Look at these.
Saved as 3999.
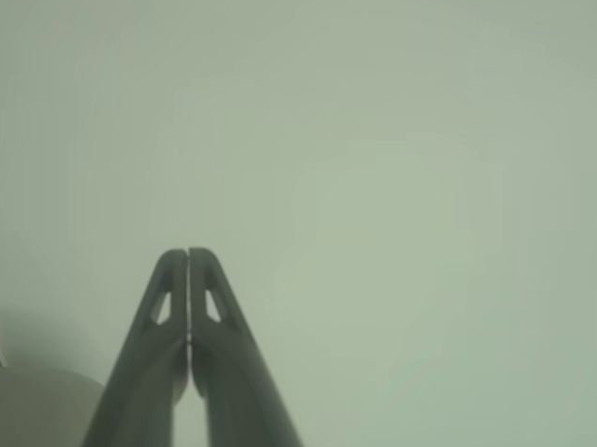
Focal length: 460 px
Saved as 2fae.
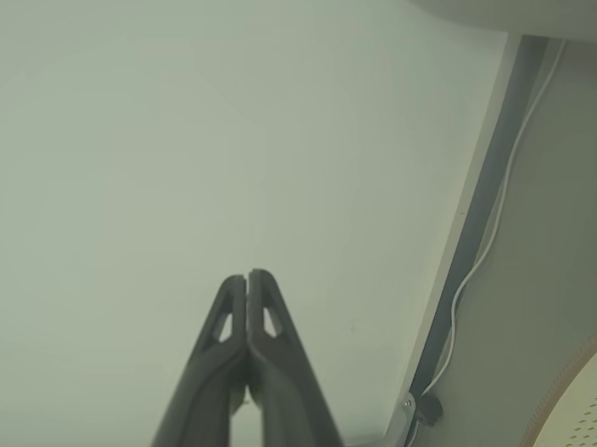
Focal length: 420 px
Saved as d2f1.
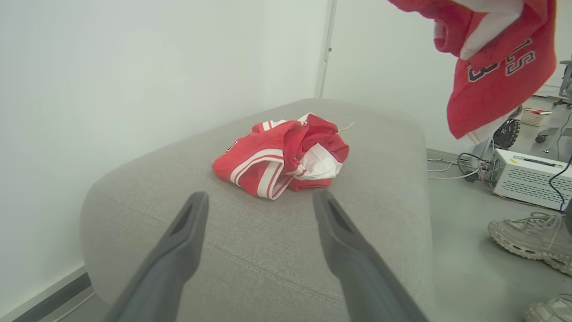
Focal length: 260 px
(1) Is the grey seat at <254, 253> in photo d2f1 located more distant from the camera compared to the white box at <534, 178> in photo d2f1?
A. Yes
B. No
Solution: B.
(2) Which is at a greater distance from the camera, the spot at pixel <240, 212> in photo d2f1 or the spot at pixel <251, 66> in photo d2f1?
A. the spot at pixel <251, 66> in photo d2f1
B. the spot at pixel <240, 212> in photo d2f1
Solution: A.
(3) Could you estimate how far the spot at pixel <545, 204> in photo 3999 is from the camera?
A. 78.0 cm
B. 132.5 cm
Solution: A.
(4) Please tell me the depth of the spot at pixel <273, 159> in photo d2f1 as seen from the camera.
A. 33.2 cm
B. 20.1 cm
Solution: A.
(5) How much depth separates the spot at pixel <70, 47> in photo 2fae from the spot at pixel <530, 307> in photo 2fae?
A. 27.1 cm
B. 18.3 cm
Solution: B.
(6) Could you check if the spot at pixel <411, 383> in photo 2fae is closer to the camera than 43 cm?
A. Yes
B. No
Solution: B.
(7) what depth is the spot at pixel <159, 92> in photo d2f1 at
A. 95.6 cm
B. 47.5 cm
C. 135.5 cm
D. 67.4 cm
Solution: D.
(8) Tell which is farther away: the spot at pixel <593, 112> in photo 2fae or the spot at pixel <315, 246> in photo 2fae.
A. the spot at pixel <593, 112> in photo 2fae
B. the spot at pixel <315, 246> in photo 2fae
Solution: B.
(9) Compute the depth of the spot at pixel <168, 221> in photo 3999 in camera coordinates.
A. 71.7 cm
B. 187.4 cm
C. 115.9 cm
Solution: A.
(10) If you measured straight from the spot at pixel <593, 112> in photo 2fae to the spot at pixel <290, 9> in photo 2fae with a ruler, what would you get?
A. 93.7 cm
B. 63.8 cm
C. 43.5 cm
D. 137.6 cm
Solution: C.
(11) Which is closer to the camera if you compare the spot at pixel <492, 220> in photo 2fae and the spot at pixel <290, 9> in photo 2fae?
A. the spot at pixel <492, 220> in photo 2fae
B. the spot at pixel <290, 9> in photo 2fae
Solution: B.
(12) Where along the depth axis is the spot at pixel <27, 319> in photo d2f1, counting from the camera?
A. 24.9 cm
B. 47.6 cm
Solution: B.
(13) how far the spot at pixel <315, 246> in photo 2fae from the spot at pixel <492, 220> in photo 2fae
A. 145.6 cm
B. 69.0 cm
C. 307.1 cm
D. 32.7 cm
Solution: D.
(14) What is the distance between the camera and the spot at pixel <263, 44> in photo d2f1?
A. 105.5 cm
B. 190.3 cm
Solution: A.
